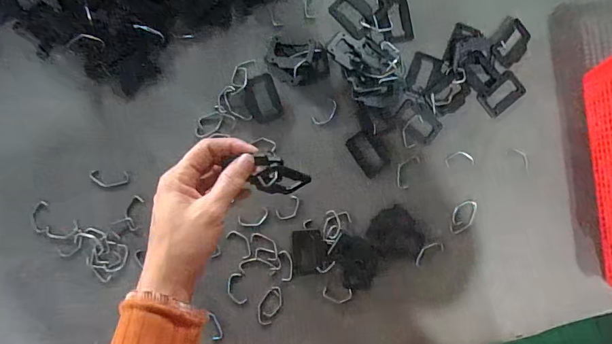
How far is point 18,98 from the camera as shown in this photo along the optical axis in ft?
1.461

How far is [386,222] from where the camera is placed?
0.451 meters

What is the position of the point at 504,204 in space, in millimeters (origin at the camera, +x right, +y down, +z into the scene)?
(232, 39, 460)

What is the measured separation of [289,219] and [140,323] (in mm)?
216

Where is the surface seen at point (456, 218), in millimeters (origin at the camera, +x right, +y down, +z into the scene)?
(175, 54, 456)

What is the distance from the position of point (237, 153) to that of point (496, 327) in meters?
0.370

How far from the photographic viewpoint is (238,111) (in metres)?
0.447

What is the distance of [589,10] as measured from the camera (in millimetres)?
453

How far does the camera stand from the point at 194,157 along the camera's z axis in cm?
30.4

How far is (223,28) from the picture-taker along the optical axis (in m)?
0.447

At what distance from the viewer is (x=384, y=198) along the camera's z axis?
0.451 meters

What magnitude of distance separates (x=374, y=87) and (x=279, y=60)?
0.111 m

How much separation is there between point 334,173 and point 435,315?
19.8 centimetres

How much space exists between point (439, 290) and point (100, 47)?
470 mm

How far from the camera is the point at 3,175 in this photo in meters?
0.443

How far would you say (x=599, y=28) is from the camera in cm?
45.6

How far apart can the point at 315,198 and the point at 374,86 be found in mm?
141

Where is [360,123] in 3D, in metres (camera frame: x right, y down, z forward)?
(0.061, -0.055, 0.446)
